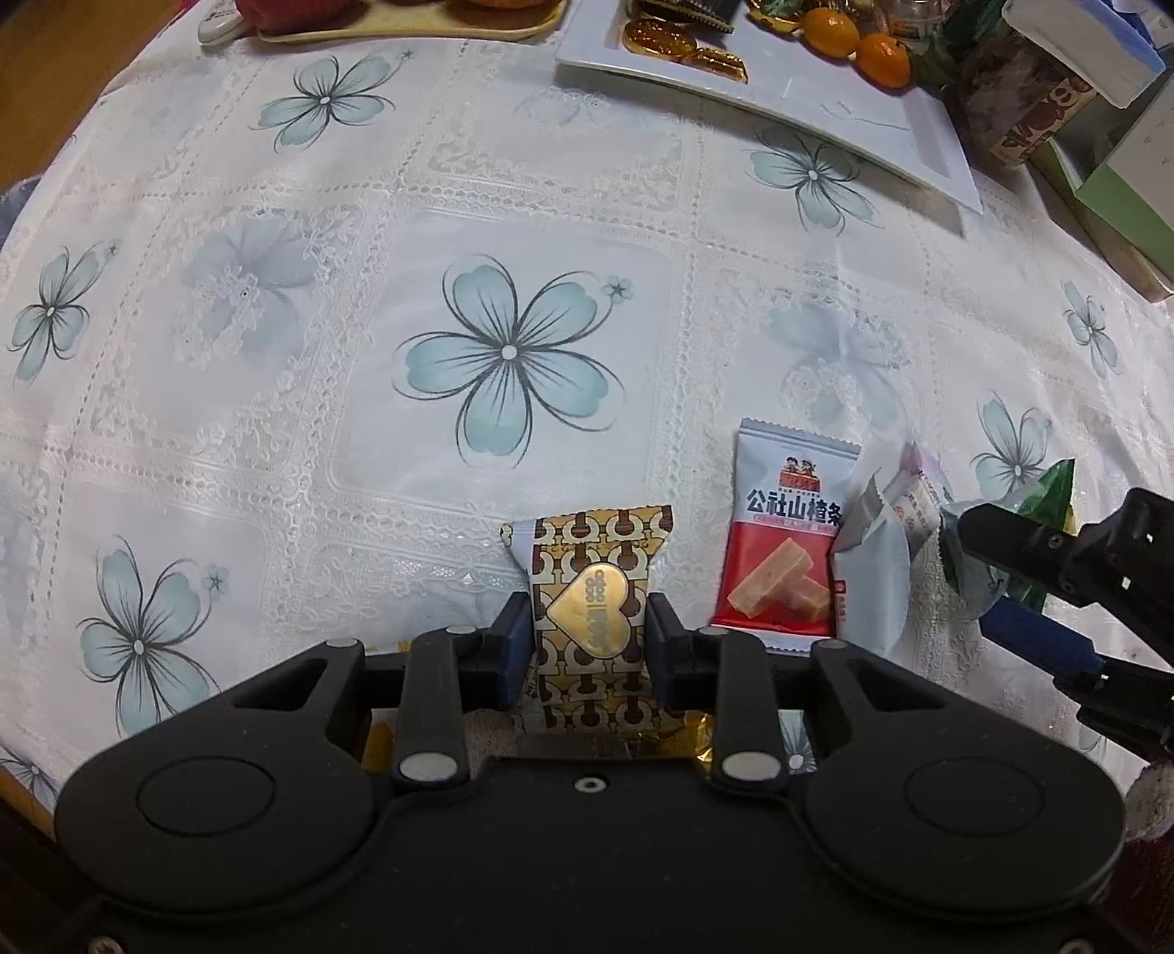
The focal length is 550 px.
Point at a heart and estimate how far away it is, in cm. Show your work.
Position in the image: (585, 610)
Endpoints: (573, 641), (628, 581)
Span in pixels = √((628 - 573)² + (641 - 581)²) = 81 px
Actual span ≈ 2.2 cm
Depth = focal length × actual span / span in pixels = 550 × 2.2 / 81 = 14.9 cm
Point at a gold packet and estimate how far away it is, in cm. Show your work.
Position in the image: (585, 561)
Endpoints: (586, 511), (599, 731)
Span in pixels = √((599 - 586)² + (731 - 511)²) = 220 px
Actual span ≈ 6.3 cm
Depth = focal length × actual span / span in pixels = 550 × 6.3 / 220 = 15.8 cm
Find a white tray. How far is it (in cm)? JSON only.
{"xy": [907, 133], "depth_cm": 25.4}
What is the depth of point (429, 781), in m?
0.06
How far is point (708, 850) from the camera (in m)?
0.05
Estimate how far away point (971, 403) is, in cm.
22.2
